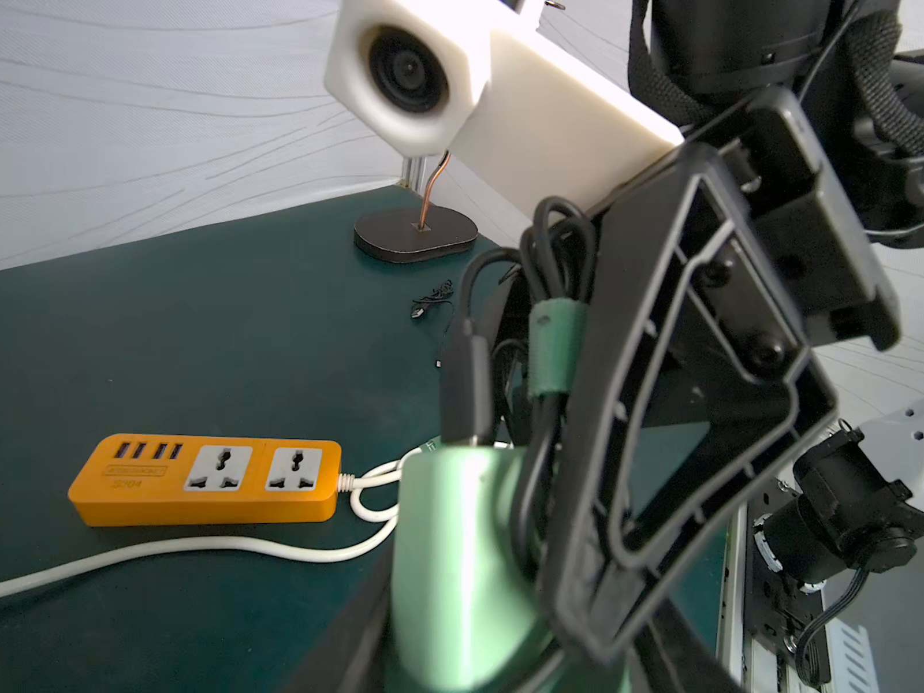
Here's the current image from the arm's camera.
Which side of the fingers is the green fabric strap @ (555, 333) on, and how far over in centimetres?
1.0 cm to the right
For this image, determine the depth of the green fabric strap @ (555, 333).
Options: 7.8 cm | 5.0 cm
7.8 cm
